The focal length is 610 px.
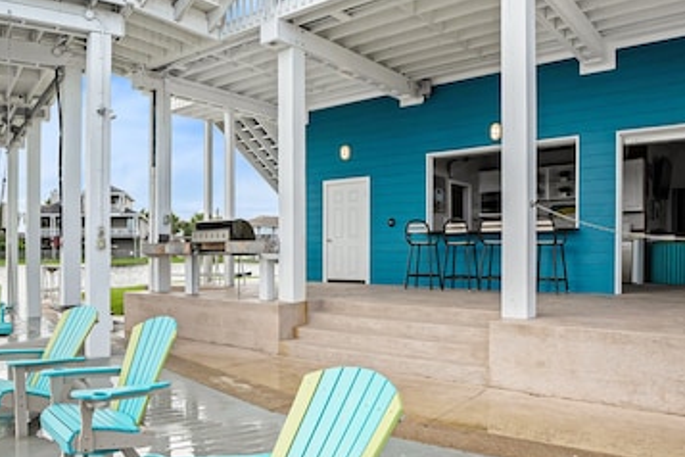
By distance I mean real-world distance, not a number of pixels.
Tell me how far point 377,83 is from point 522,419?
6.05 meters

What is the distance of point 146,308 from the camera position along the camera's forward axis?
8688mm

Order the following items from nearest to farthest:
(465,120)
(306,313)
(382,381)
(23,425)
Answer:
(382,381) → (23,425) → (306,313) → (465,120)

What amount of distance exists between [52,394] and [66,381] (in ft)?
1.80

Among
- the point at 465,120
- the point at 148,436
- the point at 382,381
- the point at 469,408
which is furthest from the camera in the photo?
the point at 465,120

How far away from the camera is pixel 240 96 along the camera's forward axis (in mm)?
10636

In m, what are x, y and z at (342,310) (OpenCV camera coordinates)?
(-0.02, 1.00, 7.40)

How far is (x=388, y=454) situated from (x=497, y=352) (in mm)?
2111

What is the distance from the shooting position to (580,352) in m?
5.08

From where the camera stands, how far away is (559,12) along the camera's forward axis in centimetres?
700

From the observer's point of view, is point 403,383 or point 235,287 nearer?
point 403,383

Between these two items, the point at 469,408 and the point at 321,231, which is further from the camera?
the point at 321,231

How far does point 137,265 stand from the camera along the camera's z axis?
1253 inches

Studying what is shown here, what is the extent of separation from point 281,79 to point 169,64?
7.66ft

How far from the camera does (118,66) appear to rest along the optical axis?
8892mm

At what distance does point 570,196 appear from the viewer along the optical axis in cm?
1101

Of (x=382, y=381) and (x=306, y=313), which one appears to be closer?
(x=382, y=381)

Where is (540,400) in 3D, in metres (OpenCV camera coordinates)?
(1.56, 1.39, 5.04)

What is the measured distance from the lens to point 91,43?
6932mm

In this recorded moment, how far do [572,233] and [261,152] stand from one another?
23.0 ft

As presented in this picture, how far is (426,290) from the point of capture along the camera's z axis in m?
9.21

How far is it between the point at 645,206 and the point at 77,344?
9916 millimetres

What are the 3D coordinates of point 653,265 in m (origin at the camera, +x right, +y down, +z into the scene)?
(5.30, 0.69, 11.26)
